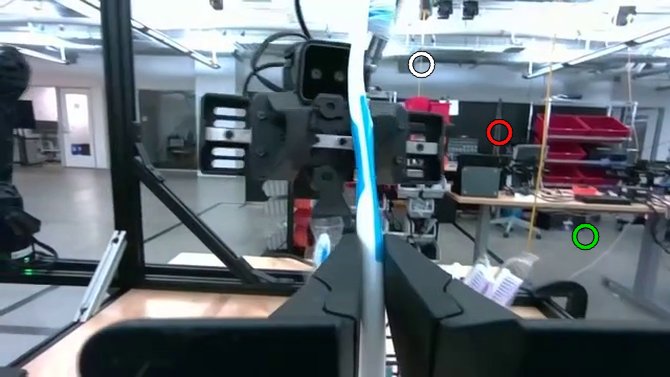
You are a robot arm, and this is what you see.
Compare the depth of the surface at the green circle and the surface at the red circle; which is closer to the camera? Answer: The surface at the green circle.
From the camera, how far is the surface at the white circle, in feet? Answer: ~14.9 feet.
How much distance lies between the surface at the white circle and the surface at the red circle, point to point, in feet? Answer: ~4.7 feet.
